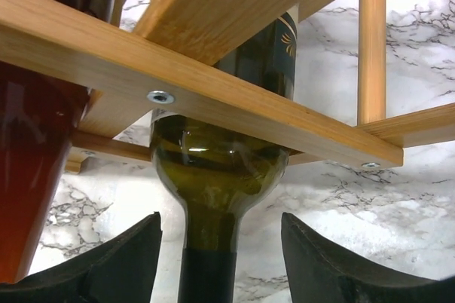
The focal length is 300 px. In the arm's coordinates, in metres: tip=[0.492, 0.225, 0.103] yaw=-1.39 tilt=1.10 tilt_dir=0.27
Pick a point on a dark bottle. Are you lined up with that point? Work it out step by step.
Dark bottle: at (218, 169)
Going straight down, the gripper lands at: (219, 221)
Error right in the image: about 0.004 m
Error up in the image: about 0.022 m
Image right, in the arm's axes = (cos(yaw), sin(yaw)) = (cos(-1.39), sin(-1.39)) = (0.180, -0.984)
Image up, in the arm's axes = (-sin(yaw), cos(yaw)) = (0.984, 0.180)
Move = error right * image right + error up * image up = 0.004 * (0.180, -0.984) + 0.022 * (0.984, 0.180) = (0.022, 0.000) m
New position = tip + move = (0.492, 0.225) + (0.022, 0.000) = (0.514, 0.225) m
Distance to move = sqrt(0.022^2 + 0.000^2) = 0.022 m
Lined up (within 0.02 m)? 0.022 >= 0.02, so no
